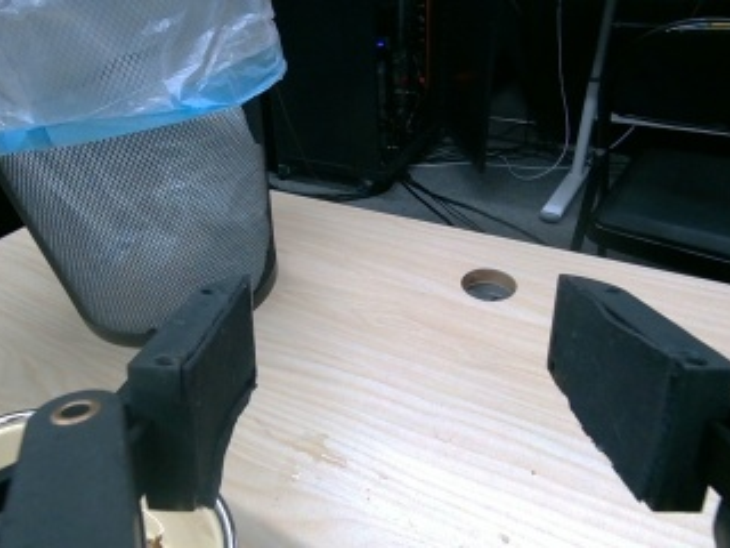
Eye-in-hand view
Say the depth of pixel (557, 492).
roughly 29.3 centimetres
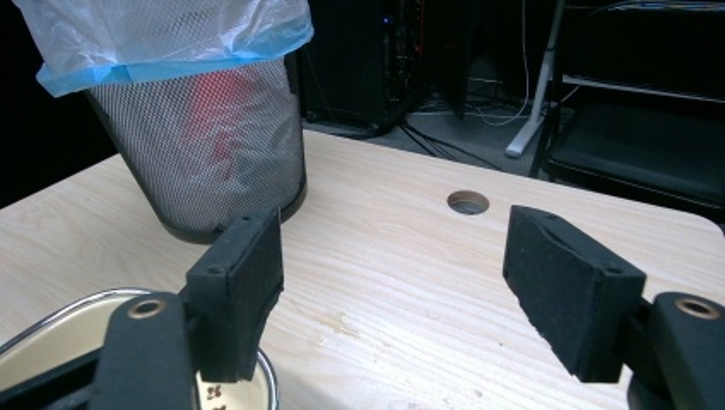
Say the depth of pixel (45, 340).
roughly 18.3 centimetres
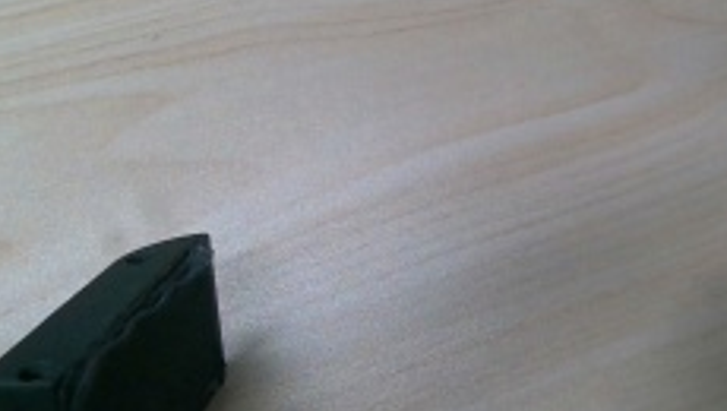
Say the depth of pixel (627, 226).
roughly 11.1 centimetres
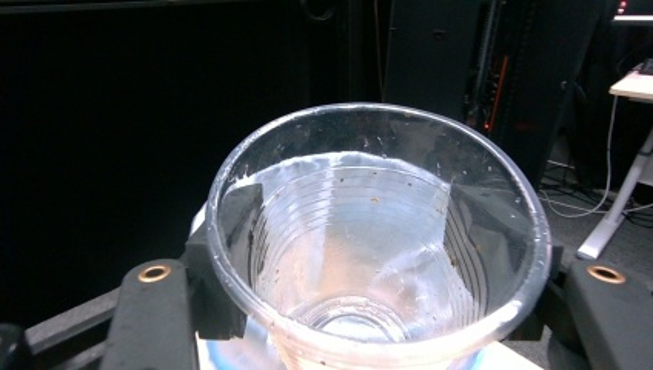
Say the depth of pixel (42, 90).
roughly 79.0 centimetres
